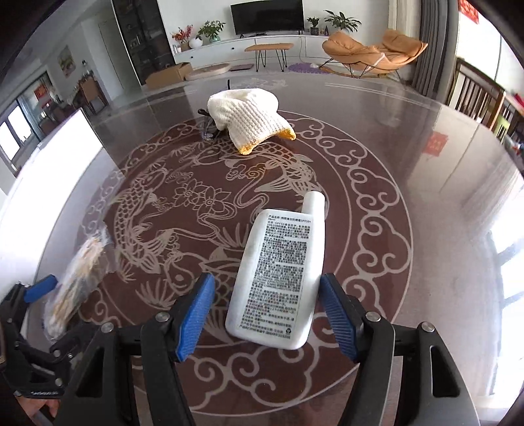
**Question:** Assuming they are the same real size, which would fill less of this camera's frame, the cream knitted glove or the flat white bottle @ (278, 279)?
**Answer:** the cream knitted glove

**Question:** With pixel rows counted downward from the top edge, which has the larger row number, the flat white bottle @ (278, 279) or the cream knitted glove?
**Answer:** the flat white bottle

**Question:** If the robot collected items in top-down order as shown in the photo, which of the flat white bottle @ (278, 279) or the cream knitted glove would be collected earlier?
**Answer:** the cream knitted glove

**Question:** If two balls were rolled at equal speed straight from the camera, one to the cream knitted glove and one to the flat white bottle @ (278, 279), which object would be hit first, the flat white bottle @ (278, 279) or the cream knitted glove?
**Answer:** the flat white bottle

